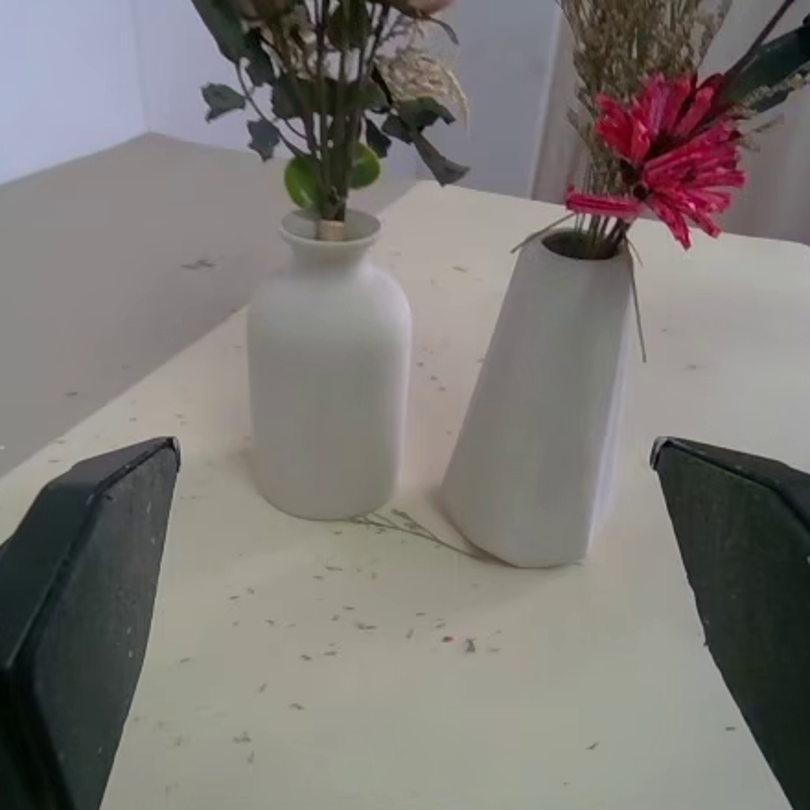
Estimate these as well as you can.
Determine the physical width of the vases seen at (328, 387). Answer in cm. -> 7.6 cm, roughly.
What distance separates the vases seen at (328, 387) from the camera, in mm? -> It's 316 mm away.
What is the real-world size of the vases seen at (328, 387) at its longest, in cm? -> It's 13.9 cm long.
